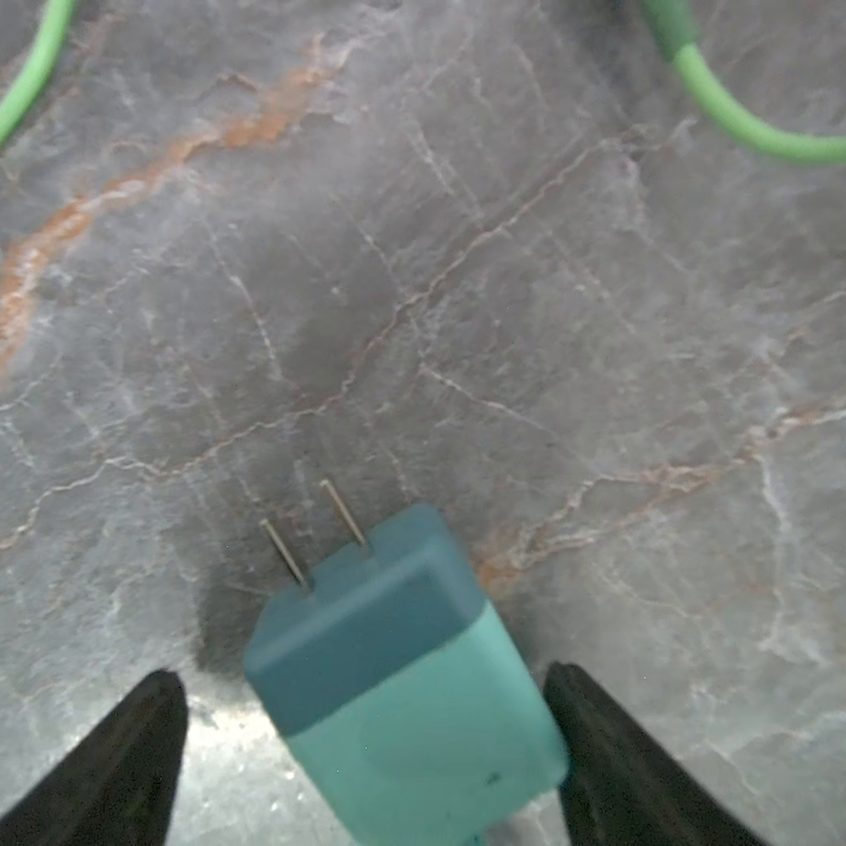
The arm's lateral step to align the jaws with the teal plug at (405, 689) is 0.8 centimeters right.
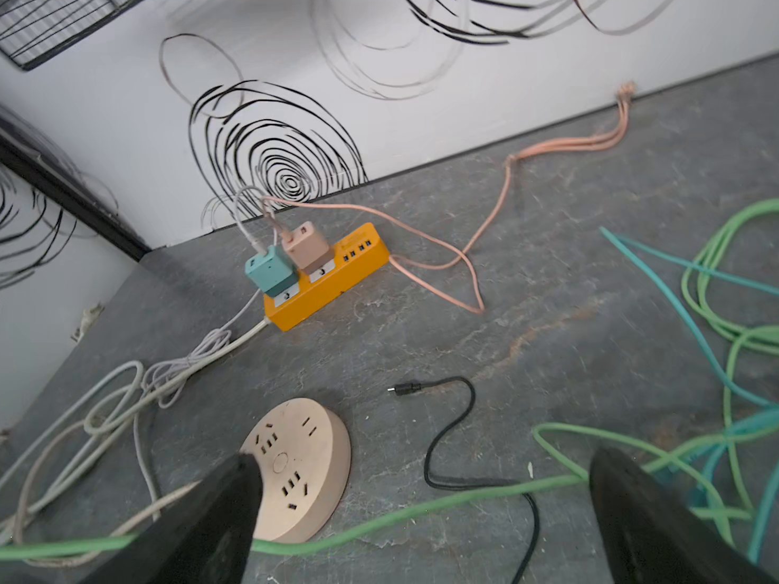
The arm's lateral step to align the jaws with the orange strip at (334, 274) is 10.0 centimeters left.
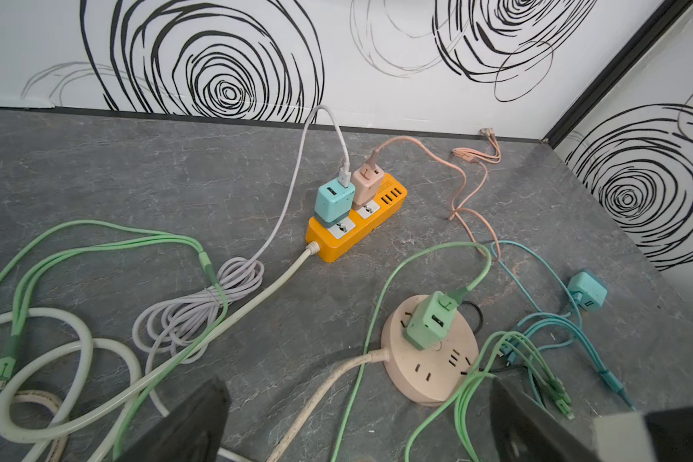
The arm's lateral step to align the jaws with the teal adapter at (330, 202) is 2.6 centimeters left.
